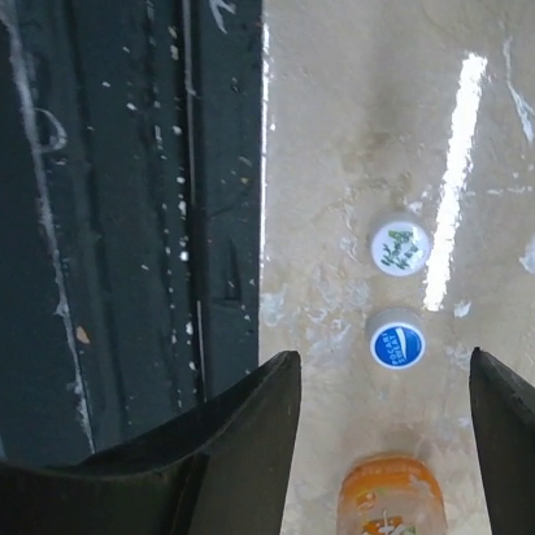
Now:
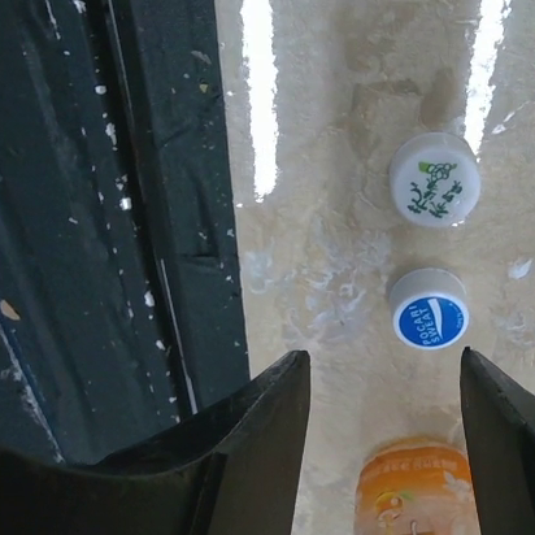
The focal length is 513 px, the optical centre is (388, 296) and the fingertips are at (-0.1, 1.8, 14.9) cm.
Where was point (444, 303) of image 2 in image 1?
[407, 331]
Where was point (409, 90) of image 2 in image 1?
[382, 184]
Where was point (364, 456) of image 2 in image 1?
[345, 469]
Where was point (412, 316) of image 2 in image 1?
[384, 341]
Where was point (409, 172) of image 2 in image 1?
[382, 237]
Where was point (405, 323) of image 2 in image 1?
[379, 347]
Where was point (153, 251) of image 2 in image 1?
[196, 293]
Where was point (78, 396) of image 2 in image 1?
[119, 410]
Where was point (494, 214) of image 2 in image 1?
[441, 268]
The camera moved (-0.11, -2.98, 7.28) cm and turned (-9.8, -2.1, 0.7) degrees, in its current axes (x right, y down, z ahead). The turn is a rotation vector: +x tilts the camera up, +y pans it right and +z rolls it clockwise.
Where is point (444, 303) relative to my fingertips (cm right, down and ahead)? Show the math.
Same point in image 1: (407, 331)
Lens distortion: small
Corrected for the turn = (407, 331) rotated by (9.8, 2.1, -0.7) degrees = (426, 243)
Parallax in y = 243 - 303 = -60 px
Pixels from centre = 243 - 296 = -53 px
Depth = (focal length * move down - pixels from centre * move ahead) / parallax = (513 * (-2.98) - (-53) * 7.28) / (-60) = (-1528.74 - (-385.84)) / (-60) = -1142.9 / (-60) = 19.0 cm
Right of the camera = (x - centre x) * depth / focal length = (444 - 388) * 19.0 / 513 = 2.1 cm
Down from the camera = (y - centre y) * depth / focal length = (303 - 296) * 19.0 / 513 = 0.3 cm
Offset = (right, down, depth) - fingertips = (2.1, 0.3, 19.0) - (-0.1, 1.8, 14.9) = (2.2, -1.5, 4.1) cm
Between the fingers? no
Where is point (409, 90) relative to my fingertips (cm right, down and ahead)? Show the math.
Same point in image 1: (382, 184)
Lens distortion: small, but the parallax is too slight for a reliable depth
Depth by eye ≈ 15.8 cm
Right of the camera = (x - centre x) * depth / focal length = (409 - 388) * 15.8 / 513 = 0.6 cm
Down from the camera = (y - centre y) * depth / focal length = (90 - 296) * 15.8 / 513 = -6.3 cm
Offset = (right, down, depth) - fingertips = (0.6, -6.3, 15.8) - (-0.1, 1.8, 14.9) = (0.7, -8.1, 0.9) cm
Between the fingers? no
